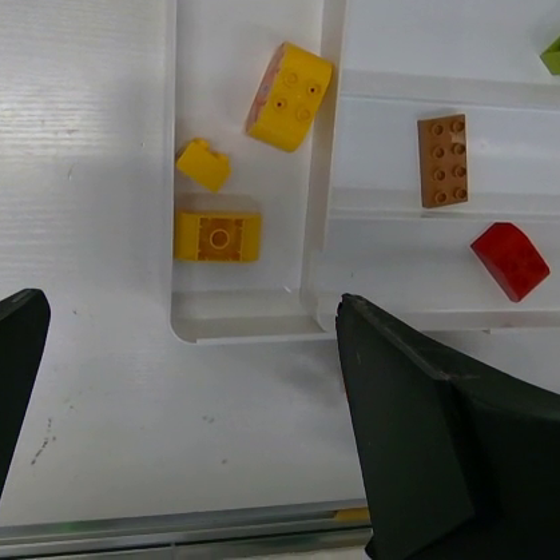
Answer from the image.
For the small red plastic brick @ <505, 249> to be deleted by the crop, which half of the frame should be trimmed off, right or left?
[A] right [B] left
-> [A]
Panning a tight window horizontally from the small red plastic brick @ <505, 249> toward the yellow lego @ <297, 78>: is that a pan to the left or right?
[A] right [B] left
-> [B]
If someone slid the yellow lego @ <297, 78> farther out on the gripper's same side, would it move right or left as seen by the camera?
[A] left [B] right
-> [B]
